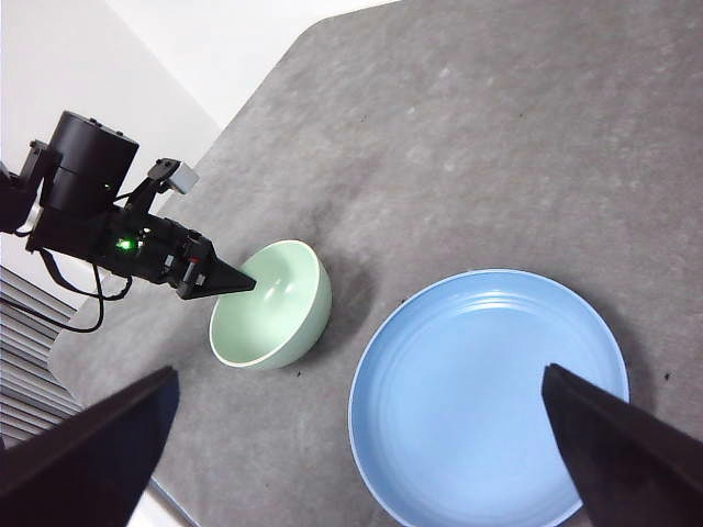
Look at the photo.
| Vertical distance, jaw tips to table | 24.5 centimetres |
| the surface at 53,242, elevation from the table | 20.2 centimetres |
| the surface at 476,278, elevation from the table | 2.4 centimetres |
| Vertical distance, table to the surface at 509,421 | 0.0 centimetres |
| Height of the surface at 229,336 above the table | 3.0 centimetres |
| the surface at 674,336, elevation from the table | 0.0 centimetres |
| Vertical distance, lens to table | 34.5 centimetres |
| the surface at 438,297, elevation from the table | 1.9 centimetres |
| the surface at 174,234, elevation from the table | 13.2 centimetres |
